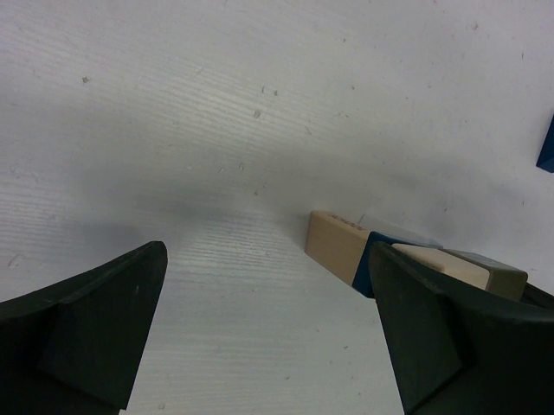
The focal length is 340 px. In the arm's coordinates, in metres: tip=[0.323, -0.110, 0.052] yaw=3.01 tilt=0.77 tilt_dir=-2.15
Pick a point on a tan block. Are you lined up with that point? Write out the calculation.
Tan block: pixel (333, 245)
Spot straight below the gripper: (226, 233)
Offset right in the image ≈ 0.056 m
Offset up in the image ≈ -0.005 m
Image right, in the arm's axes = (cos(yaw), sin(yaw)) = (cos(3.01), sin(3.01)) = (-0.991, 0.131)
Image up, in the arm's axes = (-sin(yaw), cos(yaw)) = (-0.131, -0.991)
Move = offset right × image right + offset up × image up = 0.056 × (-0.991, 0.131) + (-0.005) × (-0.131, -0.991) = (-0.055, 0.012) m
New position = tip + move = (0.323, -0.110) + (-0.055, 0.012) = (0.268, -0.098) m
Length of the move = √((-0.055)² + 0.012²) = 0.056 m
Lined up (within 0.02 m)? 0.056 ≥ 0.02, so no
